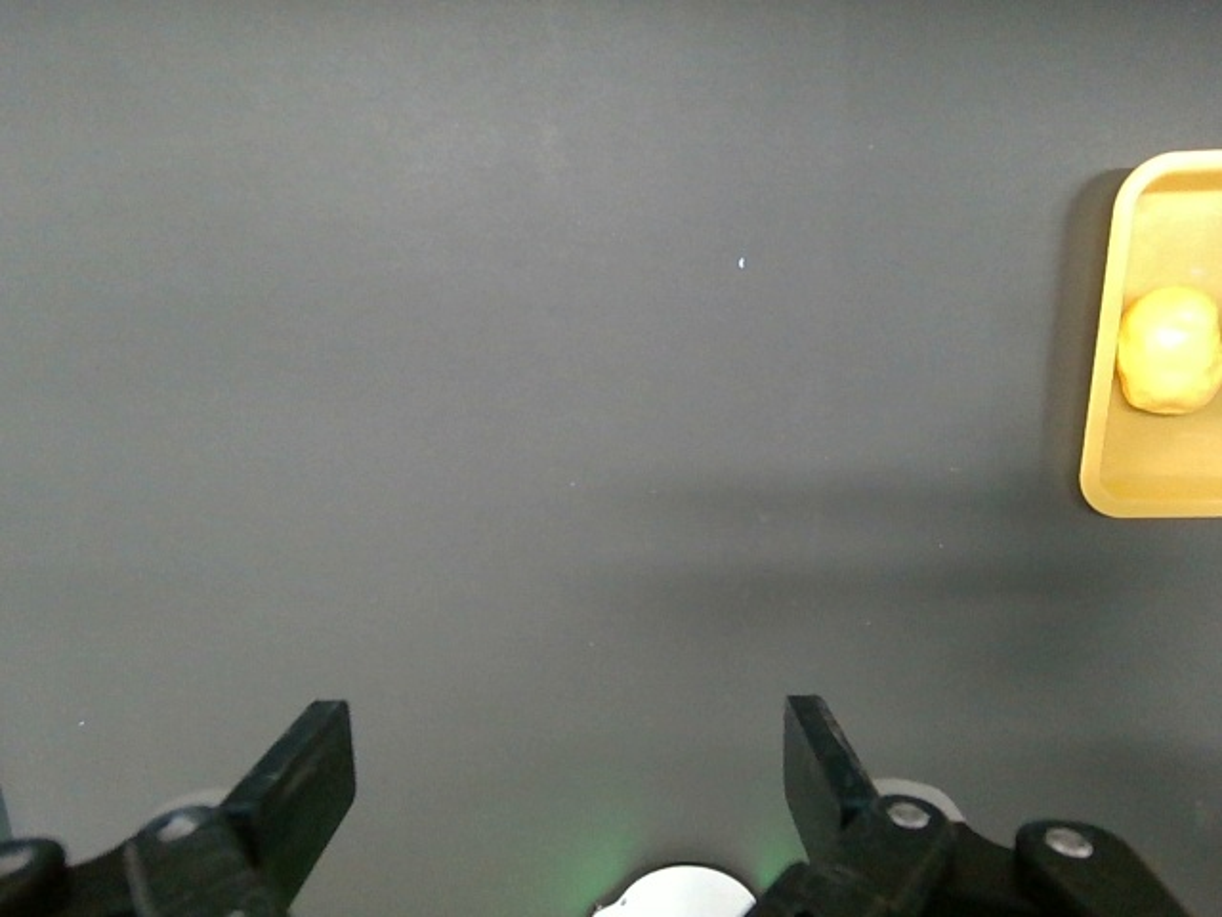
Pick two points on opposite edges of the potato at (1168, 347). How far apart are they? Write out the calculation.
Actual size ≈ 9.1 cm
Edges: (1168, 287), (1168, 413)
Size in pixels = 413 − 287 = 126 px
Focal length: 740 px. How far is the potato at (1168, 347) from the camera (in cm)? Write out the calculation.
Depth = focal length × actual size ÷ size in pixels = 740 × 9.1 ÷ 126 = 53.4 cm
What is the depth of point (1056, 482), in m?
0.595
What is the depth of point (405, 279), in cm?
58.3
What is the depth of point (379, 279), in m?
0.584
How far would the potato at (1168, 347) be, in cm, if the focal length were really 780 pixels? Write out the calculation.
Depth = focal length × actual size ÷ size in pixels = 780 × 9.1 ÷ 126 = 56.3 cm
